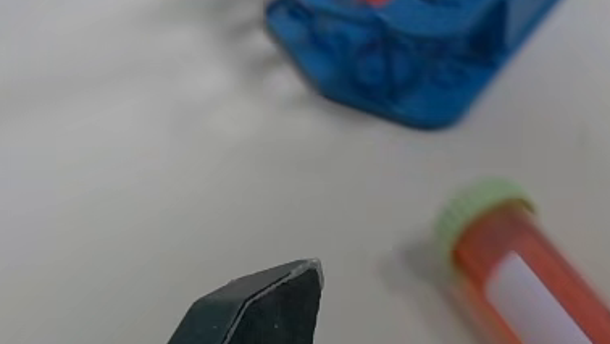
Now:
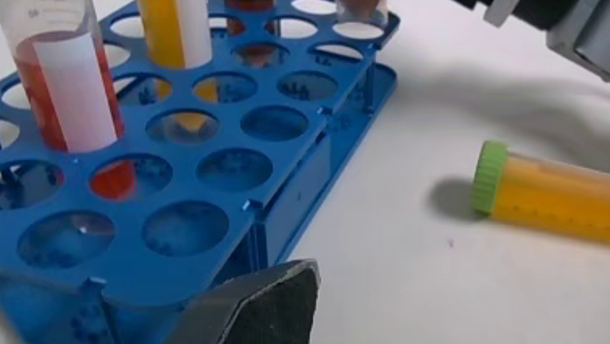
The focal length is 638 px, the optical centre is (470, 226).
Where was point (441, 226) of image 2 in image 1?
out of view
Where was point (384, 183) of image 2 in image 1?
out of view
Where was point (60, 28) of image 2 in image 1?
out of view
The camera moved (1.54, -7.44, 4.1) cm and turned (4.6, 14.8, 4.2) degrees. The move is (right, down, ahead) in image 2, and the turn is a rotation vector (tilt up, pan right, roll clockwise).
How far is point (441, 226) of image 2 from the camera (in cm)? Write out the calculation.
In image 1: out of view, so can't triangulate
Depth by eye ~ 29.4 cm
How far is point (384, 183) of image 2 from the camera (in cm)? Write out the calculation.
In image 1: out of view, so can't triangulate
Depth by eye ~ 31.3 cm
